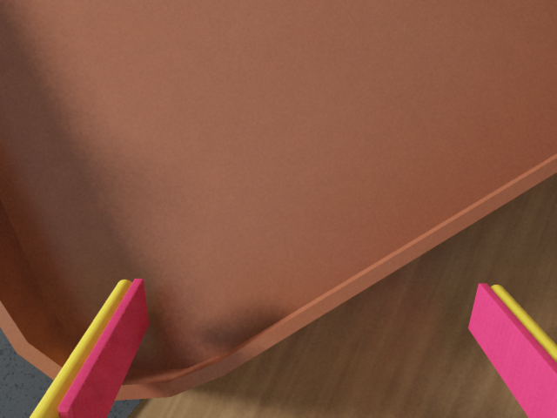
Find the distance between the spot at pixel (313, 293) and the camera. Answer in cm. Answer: Maybe 11.8 cm.
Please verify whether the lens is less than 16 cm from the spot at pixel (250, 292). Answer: yes
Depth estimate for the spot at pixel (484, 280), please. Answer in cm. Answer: Maybe 12.3 cm.
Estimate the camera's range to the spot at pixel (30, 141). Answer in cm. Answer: The depth is 12.7 cm.
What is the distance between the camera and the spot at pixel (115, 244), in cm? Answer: Estimated at 12.1 cm.
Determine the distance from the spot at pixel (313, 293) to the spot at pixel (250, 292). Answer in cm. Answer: About 1.8 cm apart.
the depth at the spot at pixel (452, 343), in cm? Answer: Close to 11.9 cm.
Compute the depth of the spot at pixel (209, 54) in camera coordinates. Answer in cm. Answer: Its depth is about 13.4 cm.
